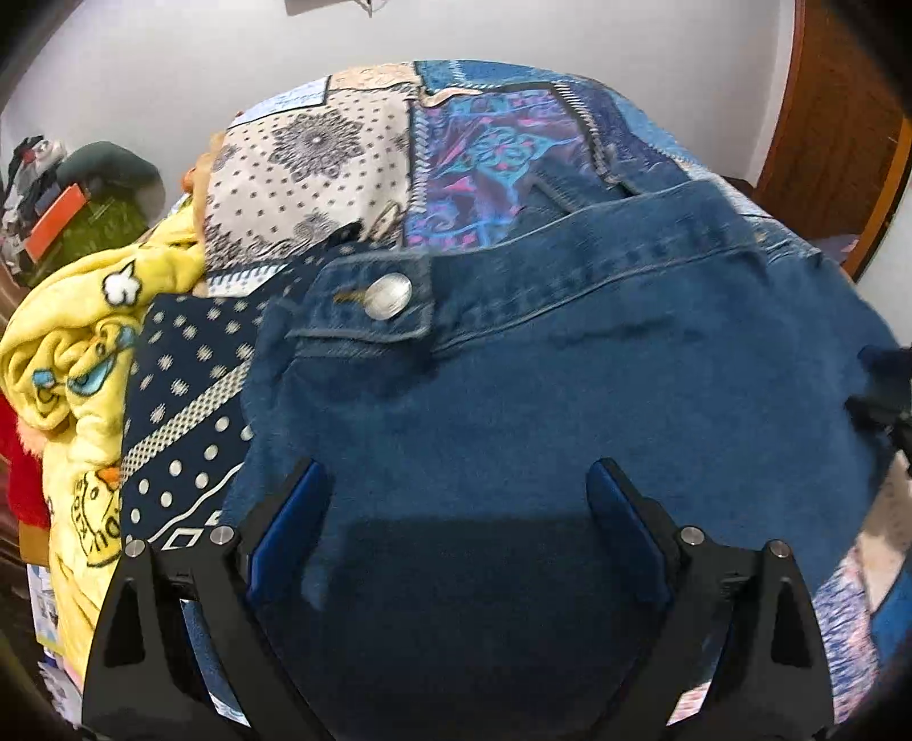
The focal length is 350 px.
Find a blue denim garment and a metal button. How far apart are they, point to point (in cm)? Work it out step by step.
Blue denim garment: at (670, 338), depth ~ 13.4 cm
Metal button: at (387, 294), depth ~ 13.3 cm
Offset across the image ~ 12.2 cm
Depth offset = 13.4 - 13.3 = 0.1 cm
Straight-line distance = sqrt(offset across the image**2 + depth offset**2) = sqrt(12.2**2 + 0.1**2) = 12.2 cm
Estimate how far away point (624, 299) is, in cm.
14.2
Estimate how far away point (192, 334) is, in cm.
18.9
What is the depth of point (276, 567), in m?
0.068
